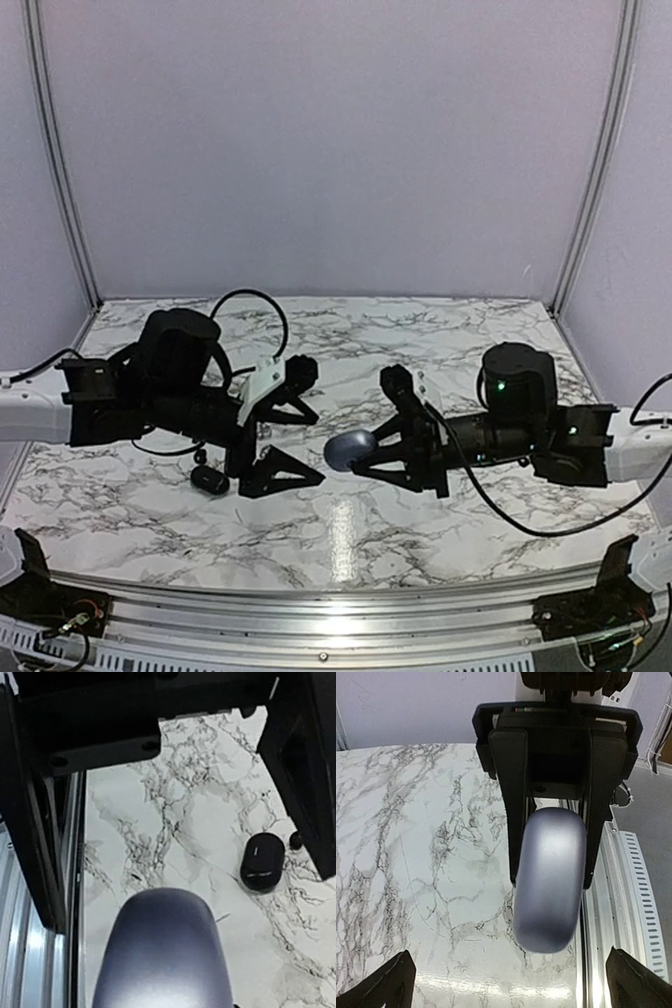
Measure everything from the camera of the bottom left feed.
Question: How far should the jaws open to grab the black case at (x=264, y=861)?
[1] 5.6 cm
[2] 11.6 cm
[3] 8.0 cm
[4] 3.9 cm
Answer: [4] 3.9 cm

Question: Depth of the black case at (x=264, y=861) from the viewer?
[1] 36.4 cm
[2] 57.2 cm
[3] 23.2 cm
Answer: [1] 36.4 cm

